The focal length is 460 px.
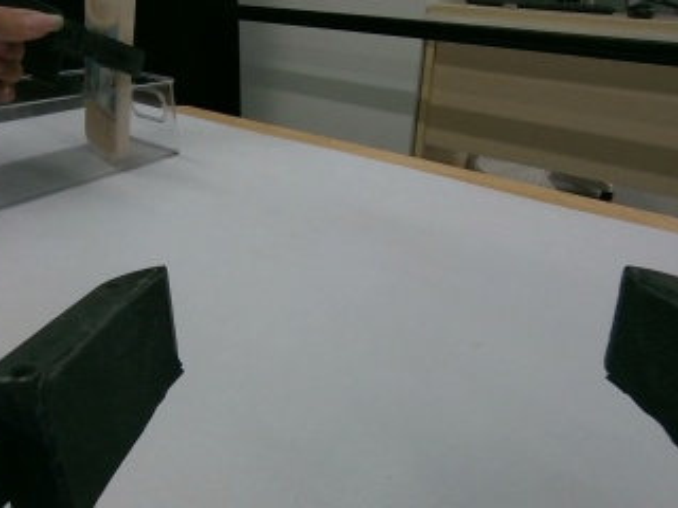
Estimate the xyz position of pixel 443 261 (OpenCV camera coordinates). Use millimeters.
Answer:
(71, 5, 311)

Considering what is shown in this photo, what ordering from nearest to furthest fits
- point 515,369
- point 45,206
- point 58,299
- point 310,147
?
point 515,369 < point 58,299 < point 45,206 < point 310,147

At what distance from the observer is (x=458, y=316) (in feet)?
0.85

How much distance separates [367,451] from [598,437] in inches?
3.85

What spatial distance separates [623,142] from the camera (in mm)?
1245

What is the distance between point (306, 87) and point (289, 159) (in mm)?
1292

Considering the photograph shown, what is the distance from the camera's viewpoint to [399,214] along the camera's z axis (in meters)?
0.37

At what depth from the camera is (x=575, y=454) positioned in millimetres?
183

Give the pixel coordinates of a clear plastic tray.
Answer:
(26, 176)

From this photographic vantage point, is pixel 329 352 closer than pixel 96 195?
Yes

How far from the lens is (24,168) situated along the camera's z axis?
40.2 centimetres

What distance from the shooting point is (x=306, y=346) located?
0.23 meters

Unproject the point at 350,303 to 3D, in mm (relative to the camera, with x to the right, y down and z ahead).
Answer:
(7, 29, 266)

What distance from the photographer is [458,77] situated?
1402 mm

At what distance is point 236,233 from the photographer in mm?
335

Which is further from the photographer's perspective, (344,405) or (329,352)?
(329,352)

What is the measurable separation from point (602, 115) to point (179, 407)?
1385 mm

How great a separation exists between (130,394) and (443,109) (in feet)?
5.01
